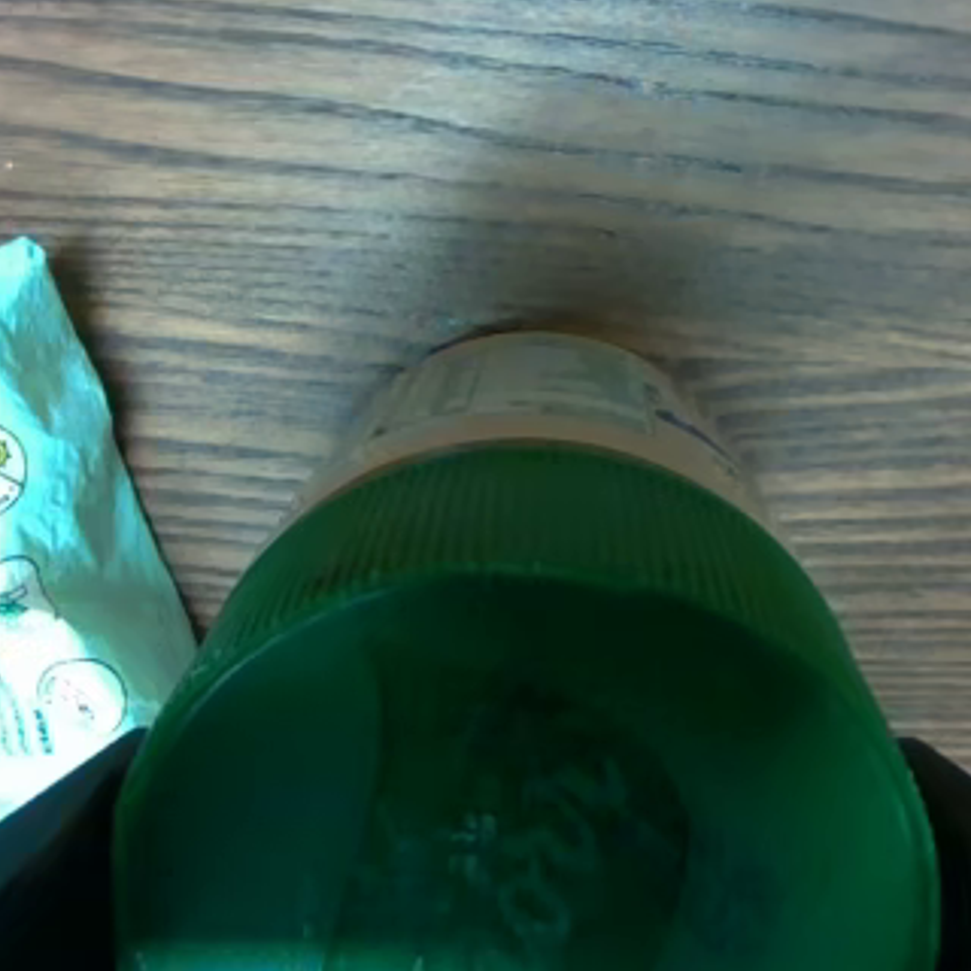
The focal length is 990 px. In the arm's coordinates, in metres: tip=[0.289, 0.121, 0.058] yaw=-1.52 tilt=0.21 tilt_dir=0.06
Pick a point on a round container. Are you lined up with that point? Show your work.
Round container: pixel (523, 757)
Where the gripper would land: (535, 785)
Gap right in the image ≈ 0.000 m
Gap up in the image ≈ 0.014 m
Image right, in the arm's axes = (cos(yaw), sin(yaw)) = (cos(-1.52), sin(-1.52)) = (0.051, -0.999)
Image up, in the arm's axes = (-sin(yaw), cos(yaw)) = (0.999, 0.051)
Move = gap right * image right + gap up * image up = 0.000 * (0.051, -0.999) + 0.014 * (0.999, 0.051) = (0.014, 0.001) m
Goal = tip + move = (0.289, 0.121) + (0.014, 0.001) = (0.303, 0.122) m
Length of the move = sqrt(0.014^2 + 0.001^2) = 0.014 m
Lined up (within 0.02 m)? 0.014 < 0.02, so yes
